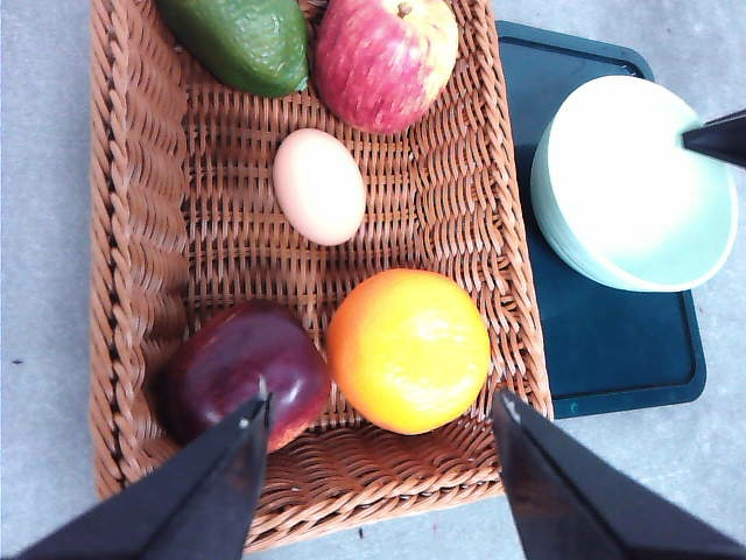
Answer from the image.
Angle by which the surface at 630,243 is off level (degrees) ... 36
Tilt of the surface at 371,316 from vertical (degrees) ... 50
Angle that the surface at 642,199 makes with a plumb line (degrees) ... 63
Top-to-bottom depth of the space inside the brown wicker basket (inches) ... 2
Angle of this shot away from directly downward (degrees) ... 24
